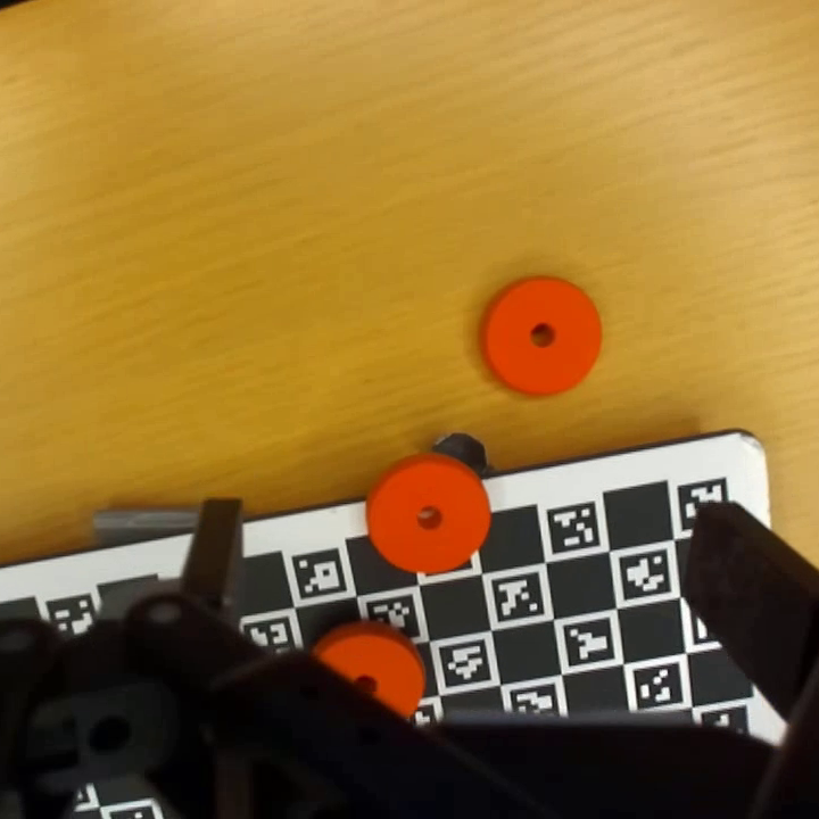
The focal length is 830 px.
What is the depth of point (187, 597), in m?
0.12
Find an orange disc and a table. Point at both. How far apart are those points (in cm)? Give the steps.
Orange disc: pixel (542, 337), depth ≈ 26.6 cm
Table: pixel (92, 286), depth ≈ 26.9 cm
Difference across the image ≈ 14.5 cm
Depth difference = 26.9 - 26.6 = 0.3 cm
Total distance = √(difference across the image² + depth difference²) = √(14.5² + 0.3²) = 14.5 cm
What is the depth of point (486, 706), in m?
0.27
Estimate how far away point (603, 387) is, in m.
0.27
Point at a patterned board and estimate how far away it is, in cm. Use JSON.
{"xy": [564, 580], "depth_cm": 26.3}
